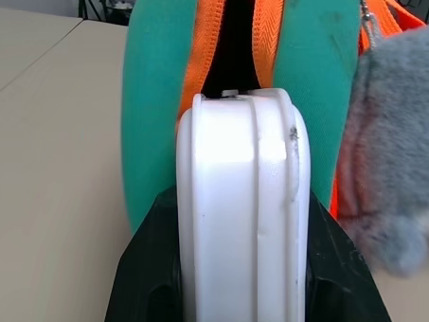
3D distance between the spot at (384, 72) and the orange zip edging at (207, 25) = 6cm.
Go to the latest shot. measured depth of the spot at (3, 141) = 40cm.
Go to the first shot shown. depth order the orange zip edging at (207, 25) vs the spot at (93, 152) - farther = The spot at (93, 152).
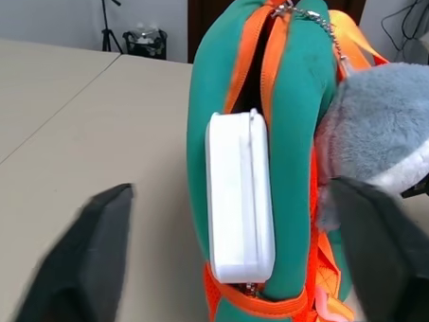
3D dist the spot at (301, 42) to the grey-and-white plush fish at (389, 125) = 6cm.
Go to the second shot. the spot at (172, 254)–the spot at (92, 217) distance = 29cm.
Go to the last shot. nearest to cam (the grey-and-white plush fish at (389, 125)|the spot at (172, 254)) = The grey-and-white plush fish at (389, 125).
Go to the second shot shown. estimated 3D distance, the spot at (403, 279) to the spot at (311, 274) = 17cm.
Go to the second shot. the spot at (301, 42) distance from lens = 21cm.
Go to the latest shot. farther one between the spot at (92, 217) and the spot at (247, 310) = The spot at (247, 310).
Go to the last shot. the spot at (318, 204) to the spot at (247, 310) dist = 8cm.
